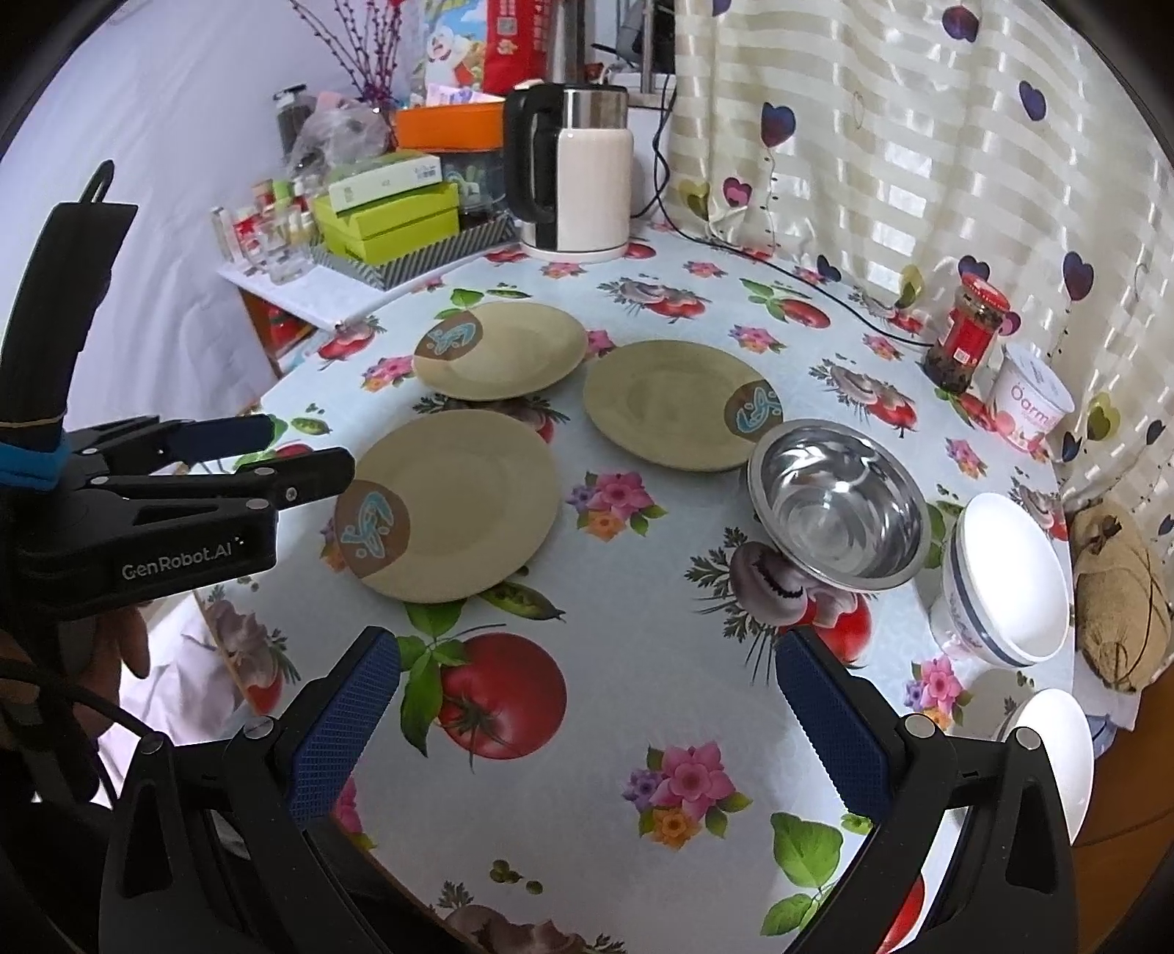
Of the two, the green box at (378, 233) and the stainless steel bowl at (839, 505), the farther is the green box.
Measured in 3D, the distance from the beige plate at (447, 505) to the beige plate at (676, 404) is 18.3 cm.
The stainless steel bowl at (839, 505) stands 3.9 cm high.
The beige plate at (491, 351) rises 1.6 cm from the tabletop.
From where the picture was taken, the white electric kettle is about 39.2 cm away.
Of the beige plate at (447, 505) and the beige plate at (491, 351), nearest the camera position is the beige plate at (447, 505).
